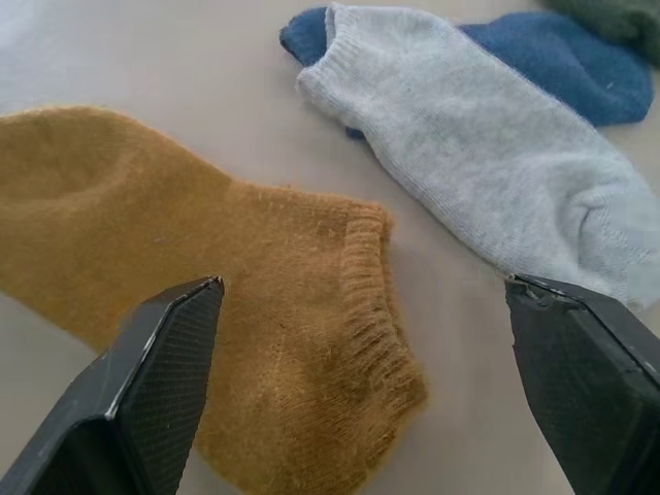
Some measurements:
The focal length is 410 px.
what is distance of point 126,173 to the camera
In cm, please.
Its depth is about 12.9 cm.
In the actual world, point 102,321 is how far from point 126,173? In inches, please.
Close to 1.8 in.
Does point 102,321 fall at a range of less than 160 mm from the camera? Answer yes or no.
Yes
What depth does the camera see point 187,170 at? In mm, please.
Approximately 135 mm.
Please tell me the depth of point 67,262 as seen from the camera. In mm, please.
About 118 mm.
